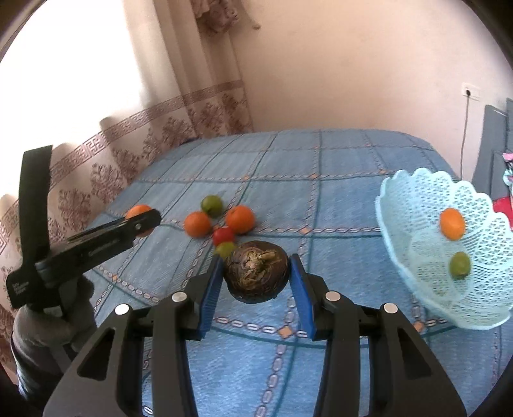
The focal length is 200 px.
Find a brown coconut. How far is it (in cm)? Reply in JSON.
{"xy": [256, 276], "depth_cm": 10.4}
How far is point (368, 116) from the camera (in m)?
0.916
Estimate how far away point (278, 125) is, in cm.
117.2
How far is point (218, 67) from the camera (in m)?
0.936
